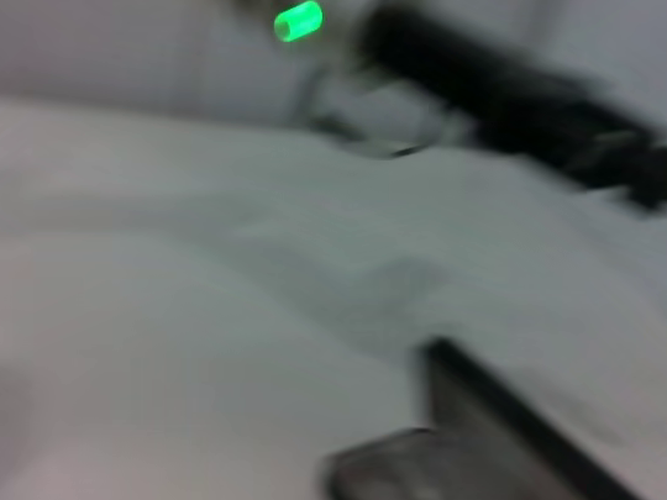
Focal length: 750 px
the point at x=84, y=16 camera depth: 29.4in
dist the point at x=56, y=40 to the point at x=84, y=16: 1.5in
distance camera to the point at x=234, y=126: 32.2in
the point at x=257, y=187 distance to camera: 28.3in
